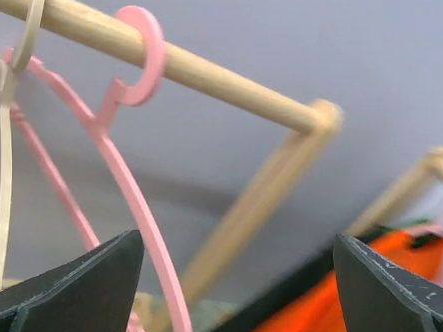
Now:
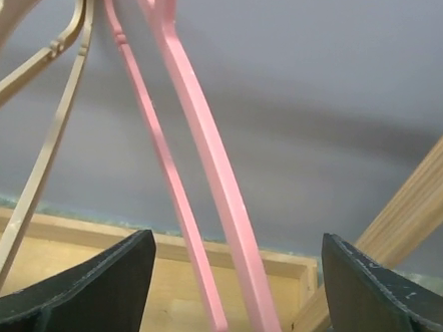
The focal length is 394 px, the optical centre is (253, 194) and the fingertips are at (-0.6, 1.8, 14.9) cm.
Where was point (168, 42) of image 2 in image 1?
[106, 141]
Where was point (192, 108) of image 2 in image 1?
[128, 186]
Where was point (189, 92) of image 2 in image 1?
[126, 175]
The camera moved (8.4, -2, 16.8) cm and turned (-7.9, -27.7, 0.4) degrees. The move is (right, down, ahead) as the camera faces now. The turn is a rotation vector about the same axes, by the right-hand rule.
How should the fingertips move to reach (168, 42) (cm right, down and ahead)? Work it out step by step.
Match in image 1: (106, 141)
Lens distortion: small
With the camera's turn undone = (106, 141) rotated by (7.9, 27.7, -0.4) degrees = (302, 88)
Parallax in x = 302 − 168 = 134 px
Pixels from centre = 302 − 253 = 49 px
Depth = (focal length × move right − pixels from centre × move ahead) / parallax = (394 × 8.4 − 49 × 16.8) / 134 = (3309.6 − 823.2) / 134 = 2486.4 / 134 = 18.6 cm
Right of the camera = (x − centre x) × depth / focal length = (168 − 253) × 18.6 / 394 = -4.0 cm
Down from the camera = (y − centre y) × depth / focal length = (42 − 194) × 18.6 / 394 = -7.2 cm
Offset = (right, down, depth) − fingertips = (-4.0, -7.2, 18.6) − (-0.6, 1.8, 14.9) = (-3.4, -9.0, 3.7) cm
Between the fingers? no
